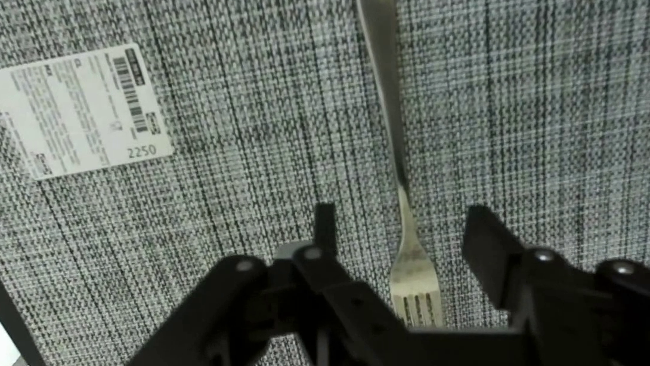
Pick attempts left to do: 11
> Say whether the silver fork at 389,88 is located less than 30 cm from the camera that shot this.
yes
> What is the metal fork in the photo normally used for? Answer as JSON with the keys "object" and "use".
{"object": "fork", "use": "eating food"}
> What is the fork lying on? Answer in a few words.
A grey woven surface
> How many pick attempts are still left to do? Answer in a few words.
11 pick attempts
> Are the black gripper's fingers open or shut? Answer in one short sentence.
The gripper's fingers are open.
> Estimate the camera's range to the grey woven placemat at 244,147. (Unit: cm) Digits only.
17.5
